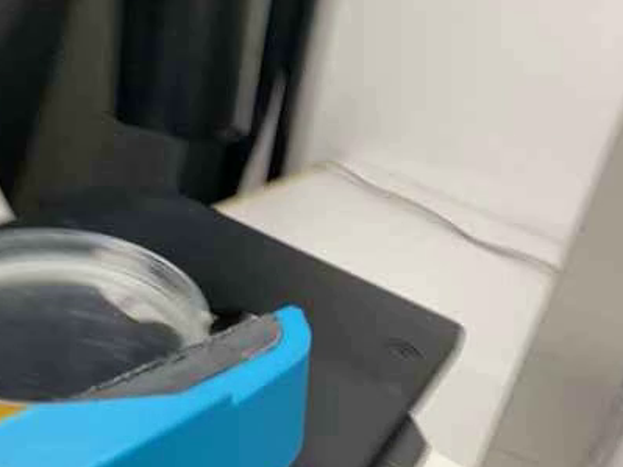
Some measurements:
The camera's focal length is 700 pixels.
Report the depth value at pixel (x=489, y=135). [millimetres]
892 millimetres, roughly.
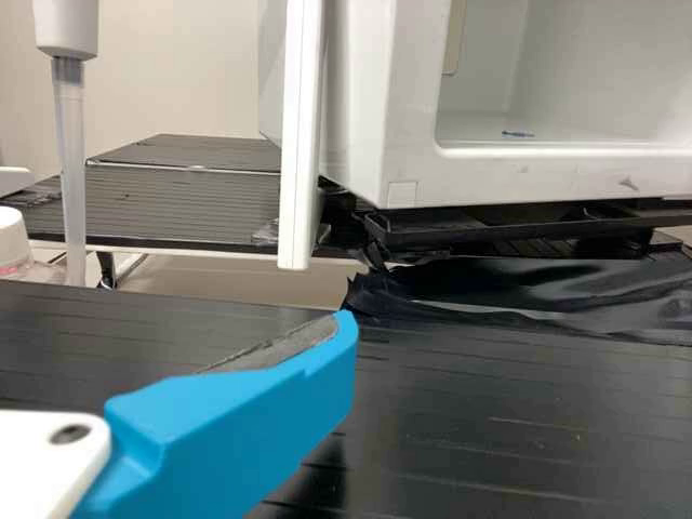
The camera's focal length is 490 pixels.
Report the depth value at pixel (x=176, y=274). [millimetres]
359 millimetres, roughly.
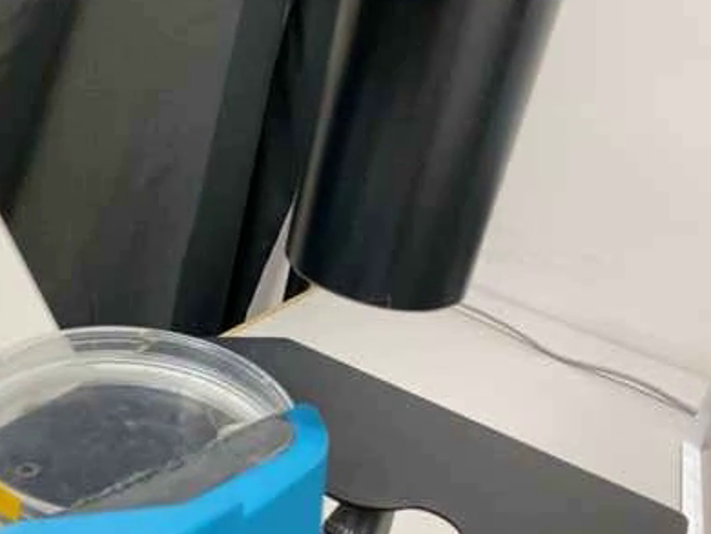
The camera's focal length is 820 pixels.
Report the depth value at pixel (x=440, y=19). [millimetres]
171 millimetres, roughly.
